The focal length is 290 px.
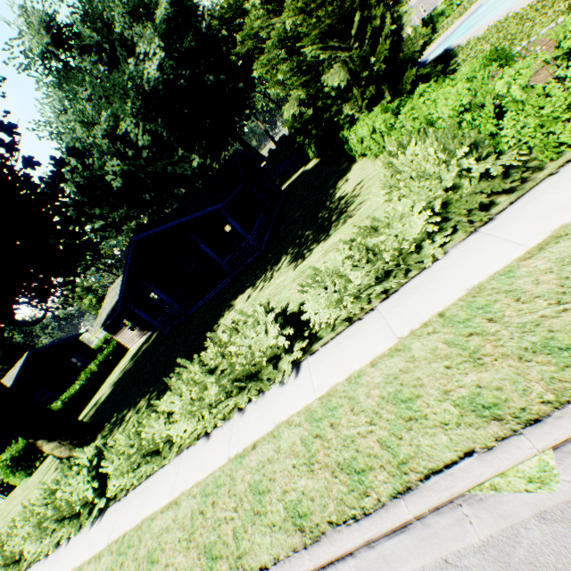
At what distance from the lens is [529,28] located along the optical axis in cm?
1091

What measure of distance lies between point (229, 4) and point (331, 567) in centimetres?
3326

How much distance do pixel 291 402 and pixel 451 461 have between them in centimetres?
298

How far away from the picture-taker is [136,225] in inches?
1372

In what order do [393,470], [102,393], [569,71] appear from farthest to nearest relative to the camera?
[102,393] > [569,71] > [393,470]

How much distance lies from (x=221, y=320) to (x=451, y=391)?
430 inches

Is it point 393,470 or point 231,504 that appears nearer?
point 393,470

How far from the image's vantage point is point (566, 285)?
336cm

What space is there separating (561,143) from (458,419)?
5.63m

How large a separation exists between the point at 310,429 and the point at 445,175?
516 cm

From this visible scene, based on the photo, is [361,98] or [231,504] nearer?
[231,504]

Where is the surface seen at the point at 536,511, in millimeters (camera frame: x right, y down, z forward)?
(2098, 1889, 2385)

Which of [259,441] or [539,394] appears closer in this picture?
[539,394]

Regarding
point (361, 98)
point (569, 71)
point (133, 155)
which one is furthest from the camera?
point (133, 155)

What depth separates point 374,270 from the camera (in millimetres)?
5371

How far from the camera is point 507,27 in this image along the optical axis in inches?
523

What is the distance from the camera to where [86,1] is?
86.1 feet

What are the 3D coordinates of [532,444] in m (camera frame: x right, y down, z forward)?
(2.25, 1.45, 2.60)

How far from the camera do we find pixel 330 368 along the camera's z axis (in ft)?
17.5

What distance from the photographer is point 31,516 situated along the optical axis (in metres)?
8.36

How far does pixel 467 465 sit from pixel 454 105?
6.80 m

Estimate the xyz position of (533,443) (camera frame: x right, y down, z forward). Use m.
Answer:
(2.26, 1.44, 2.60)

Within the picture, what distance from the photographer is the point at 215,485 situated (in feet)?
17.4
